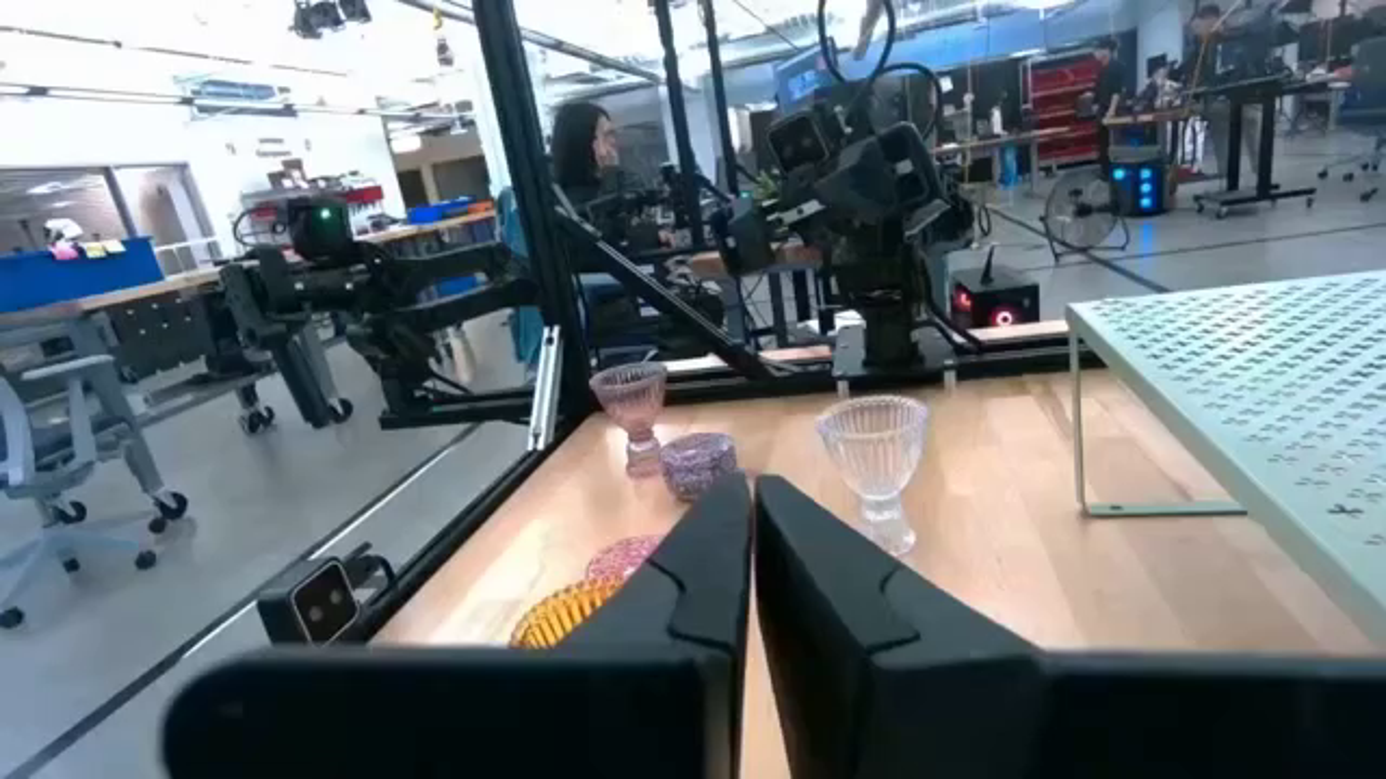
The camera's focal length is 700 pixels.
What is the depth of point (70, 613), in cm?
227.7
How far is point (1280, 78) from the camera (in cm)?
445.4
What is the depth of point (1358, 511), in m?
0.190
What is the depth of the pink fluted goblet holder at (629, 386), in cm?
64.8
